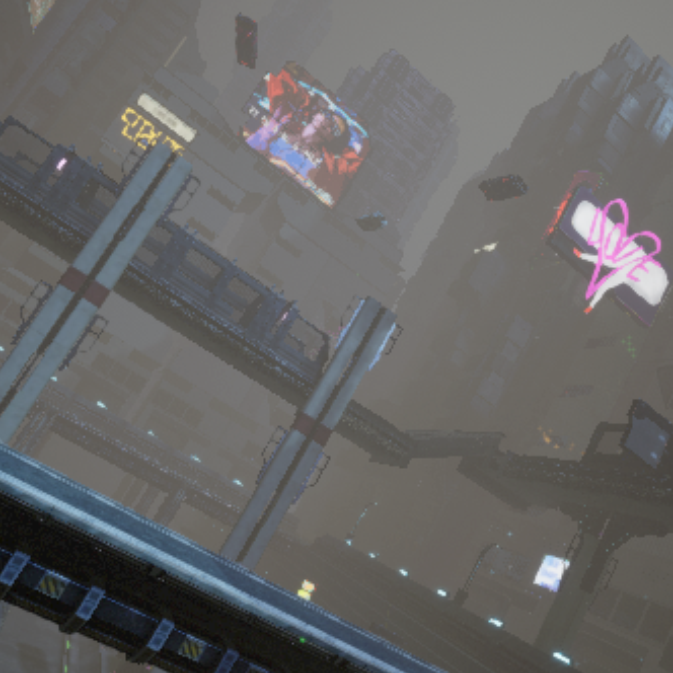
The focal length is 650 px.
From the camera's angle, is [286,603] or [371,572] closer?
[286,603]

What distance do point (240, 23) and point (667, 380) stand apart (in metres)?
47.6

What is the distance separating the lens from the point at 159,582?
1087 centimetres

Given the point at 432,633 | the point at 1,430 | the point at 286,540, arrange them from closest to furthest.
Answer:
1. the point at 1,430
2. the point at 432,633
3. the point at 286,540

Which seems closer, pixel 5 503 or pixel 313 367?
pixel 5 503

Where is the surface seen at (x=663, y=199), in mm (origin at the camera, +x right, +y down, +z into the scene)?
(36748, -14783, 73671)

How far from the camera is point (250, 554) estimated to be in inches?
1366

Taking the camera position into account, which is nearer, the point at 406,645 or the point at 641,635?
the point at 406,645

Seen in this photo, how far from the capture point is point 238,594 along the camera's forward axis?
11439 millimetres

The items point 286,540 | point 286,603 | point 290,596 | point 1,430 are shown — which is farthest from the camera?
point 286,540

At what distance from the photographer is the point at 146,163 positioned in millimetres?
35073

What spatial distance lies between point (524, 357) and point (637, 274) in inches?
767

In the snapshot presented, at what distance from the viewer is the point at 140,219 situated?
3467 centimetres

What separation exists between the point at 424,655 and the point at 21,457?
30.7 meters

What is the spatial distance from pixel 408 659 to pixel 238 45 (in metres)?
55.4

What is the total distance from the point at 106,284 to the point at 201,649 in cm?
2556

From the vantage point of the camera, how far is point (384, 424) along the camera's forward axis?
39686mm

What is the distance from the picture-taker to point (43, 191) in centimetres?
3435

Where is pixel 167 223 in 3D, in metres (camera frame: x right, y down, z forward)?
(-9.08, -5.79, 36.35)

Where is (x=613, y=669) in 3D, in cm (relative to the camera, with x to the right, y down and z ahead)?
(1952, 2361, 4261)

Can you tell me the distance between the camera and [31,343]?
32.2 m

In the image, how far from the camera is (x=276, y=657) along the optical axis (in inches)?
456

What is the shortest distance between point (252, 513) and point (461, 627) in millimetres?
14225
